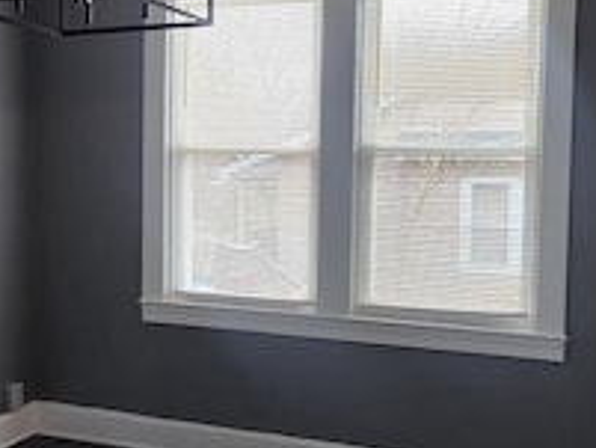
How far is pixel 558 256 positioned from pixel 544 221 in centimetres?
15

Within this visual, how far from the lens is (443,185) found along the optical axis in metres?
3.31

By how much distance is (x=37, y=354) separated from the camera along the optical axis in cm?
407

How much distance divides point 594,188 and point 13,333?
109 inches

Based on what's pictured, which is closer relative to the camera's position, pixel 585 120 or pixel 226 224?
pixel 585 120

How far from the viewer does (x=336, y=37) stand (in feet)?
11.0

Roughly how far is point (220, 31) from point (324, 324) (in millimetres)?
1405

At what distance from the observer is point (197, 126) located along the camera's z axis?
3.70 metres

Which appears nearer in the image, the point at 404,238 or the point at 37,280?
the point at 404,238

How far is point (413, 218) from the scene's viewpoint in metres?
3.37

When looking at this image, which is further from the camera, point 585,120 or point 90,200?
point 90,200

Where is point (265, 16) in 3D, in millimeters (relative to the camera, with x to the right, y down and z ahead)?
(-143, -926, 3534)

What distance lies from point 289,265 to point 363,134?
0.68m

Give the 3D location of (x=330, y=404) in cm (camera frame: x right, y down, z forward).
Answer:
(15, 80, 355)

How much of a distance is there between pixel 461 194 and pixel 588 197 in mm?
498

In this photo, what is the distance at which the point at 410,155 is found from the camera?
3.34m

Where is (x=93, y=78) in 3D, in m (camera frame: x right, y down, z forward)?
(-0.97, -0.70, 3.81)

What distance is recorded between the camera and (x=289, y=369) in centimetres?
360

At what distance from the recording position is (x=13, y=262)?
3902mm

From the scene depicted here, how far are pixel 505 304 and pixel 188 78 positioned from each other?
1.74 metres

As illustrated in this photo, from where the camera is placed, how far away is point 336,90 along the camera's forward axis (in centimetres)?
339
